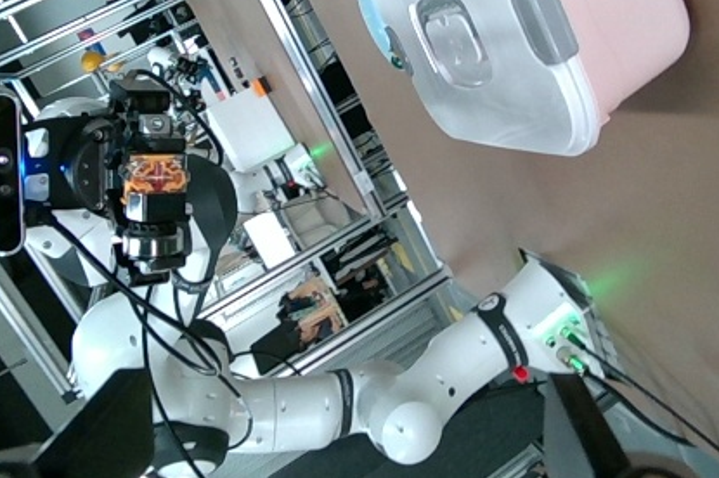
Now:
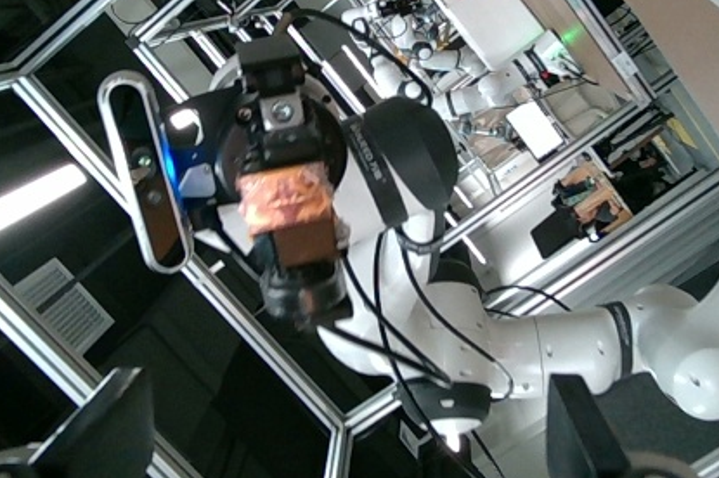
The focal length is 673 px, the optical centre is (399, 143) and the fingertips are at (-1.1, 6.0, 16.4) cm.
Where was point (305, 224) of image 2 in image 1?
[166, 194]
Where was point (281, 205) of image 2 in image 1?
[153, 179]
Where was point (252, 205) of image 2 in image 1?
[133, 176]
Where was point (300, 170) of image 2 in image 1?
[170, 158]
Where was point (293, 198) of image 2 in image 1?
[162, 175]
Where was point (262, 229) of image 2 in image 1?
[138, 191]
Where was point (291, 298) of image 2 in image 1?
[146, 244]
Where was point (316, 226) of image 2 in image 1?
[173, 196]
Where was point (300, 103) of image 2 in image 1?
[168, 121]
